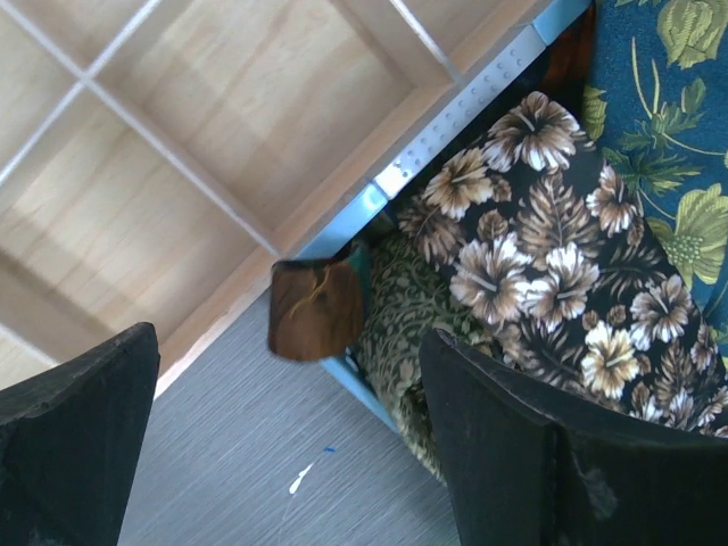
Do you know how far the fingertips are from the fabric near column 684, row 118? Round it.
6 inches

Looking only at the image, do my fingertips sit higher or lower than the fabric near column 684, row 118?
lower

